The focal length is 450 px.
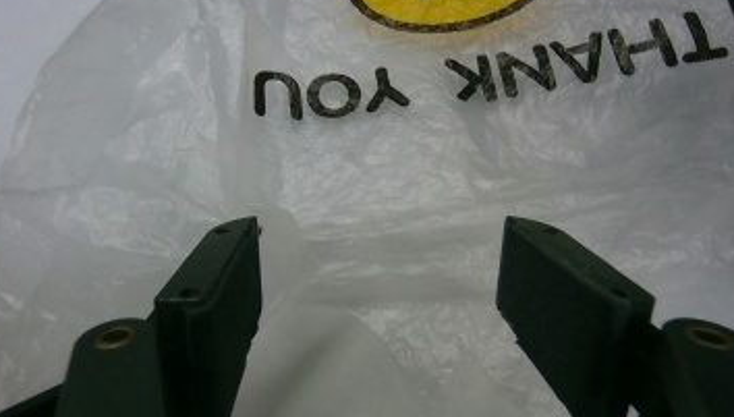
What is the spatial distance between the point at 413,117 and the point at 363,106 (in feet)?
0.085

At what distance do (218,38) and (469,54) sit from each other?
0.142m

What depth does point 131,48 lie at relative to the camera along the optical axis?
0.836ft

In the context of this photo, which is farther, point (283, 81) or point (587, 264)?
point (283, 81)

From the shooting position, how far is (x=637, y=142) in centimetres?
22.0

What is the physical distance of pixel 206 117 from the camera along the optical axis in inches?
8.94

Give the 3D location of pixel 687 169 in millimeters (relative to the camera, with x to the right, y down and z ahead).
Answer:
(146, -18, 213)

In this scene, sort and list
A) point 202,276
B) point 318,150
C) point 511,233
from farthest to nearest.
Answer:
1. point 318,150
2. point 511,233
3. point 202,276

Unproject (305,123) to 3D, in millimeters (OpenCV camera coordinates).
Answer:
(-31, -42, 225)

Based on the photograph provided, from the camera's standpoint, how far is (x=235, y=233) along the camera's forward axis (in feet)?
0.303

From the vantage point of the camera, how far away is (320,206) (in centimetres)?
20.1

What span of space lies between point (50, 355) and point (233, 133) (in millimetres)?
123

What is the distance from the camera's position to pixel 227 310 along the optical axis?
0.076m

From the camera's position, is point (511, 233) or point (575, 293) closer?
point (575, 293)

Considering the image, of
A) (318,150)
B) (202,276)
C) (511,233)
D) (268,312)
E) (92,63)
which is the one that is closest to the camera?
(202,276)

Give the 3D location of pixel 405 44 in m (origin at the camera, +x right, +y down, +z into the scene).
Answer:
(0.021, -0.091, 0.255)

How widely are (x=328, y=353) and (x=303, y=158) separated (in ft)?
0.300

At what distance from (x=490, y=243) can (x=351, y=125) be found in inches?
3.46

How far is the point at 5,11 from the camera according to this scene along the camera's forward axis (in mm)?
274

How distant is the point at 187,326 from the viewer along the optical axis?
67 mm

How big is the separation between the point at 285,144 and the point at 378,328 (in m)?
0.100

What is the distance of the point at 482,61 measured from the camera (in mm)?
248

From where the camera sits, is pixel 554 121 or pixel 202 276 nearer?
pixel 202 276
